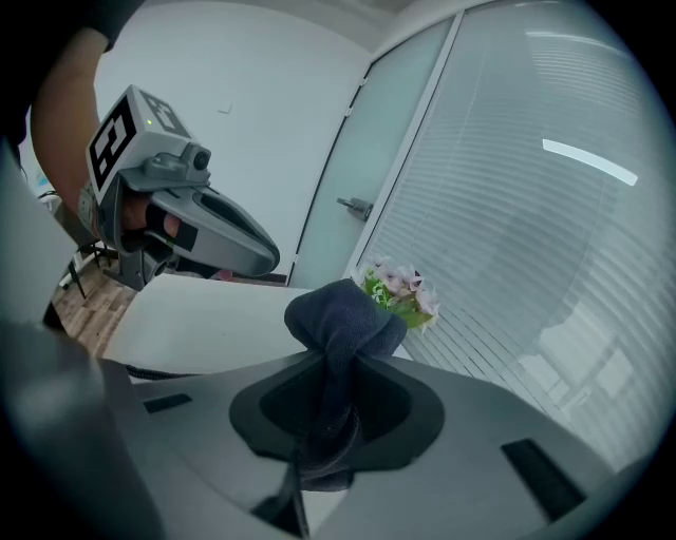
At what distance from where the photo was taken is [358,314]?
0.356ft

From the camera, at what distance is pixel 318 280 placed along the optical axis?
0.986m

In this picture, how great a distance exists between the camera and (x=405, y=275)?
0.300 meters

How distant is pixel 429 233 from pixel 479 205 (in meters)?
0.141

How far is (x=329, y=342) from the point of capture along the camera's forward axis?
0.330ft

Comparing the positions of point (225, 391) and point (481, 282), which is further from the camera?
point (481, 282)

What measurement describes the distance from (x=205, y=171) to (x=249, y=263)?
11.1 cm

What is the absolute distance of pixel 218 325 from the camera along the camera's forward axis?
0.774 feet

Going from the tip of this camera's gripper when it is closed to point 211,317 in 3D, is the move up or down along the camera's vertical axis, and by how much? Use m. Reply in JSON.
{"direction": "down", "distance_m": 0.037}

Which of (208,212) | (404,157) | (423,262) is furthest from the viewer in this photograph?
(404,157)

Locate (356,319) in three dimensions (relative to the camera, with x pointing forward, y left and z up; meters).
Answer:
(0.106, -0.012, -0.034)

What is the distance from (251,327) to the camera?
26.8 centimetres

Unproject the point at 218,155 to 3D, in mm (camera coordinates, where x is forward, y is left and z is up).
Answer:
(867, 906, 851)

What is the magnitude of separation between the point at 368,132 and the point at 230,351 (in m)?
1.040

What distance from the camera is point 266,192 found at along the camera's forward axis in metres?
1.145

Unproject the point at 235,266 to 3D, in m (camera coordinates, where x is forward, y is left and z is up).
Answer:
(0.107, 0.078, 0.002)

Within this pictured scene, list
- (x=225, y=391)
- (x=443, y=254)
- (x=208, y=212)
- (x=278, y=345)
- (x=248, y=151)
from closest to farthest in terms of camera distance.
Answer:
(x=225, y=391), (x=208, y=212), (x=278, y=345), (x=443, y=254), (x=248, y=151)

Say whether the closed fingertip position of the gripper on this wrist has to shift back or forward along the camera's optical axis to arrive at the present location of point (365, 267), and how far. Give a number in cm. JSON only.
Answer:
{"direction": "forward", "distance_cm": 21.4}

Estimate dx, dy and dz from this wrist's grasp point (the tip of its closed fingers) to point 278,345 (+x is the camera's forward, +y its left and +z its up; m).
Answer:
(0.154, 0.103, -0.085)

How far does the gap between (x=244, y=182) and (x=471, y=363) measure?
1.557m

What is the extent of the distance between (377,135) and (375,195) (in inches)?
13.69

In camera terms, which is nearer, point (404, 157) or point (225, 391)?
point (225, 391)

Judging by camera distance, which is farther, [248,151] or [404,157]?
[248,151]

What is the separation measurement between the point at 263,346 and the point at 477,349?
0.411m

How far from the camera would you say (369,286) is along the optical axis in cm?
29.7

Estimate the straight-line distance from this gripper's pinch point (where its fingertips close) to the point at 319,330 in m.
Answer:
0.012

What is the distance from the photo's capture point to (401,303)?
0.958ft
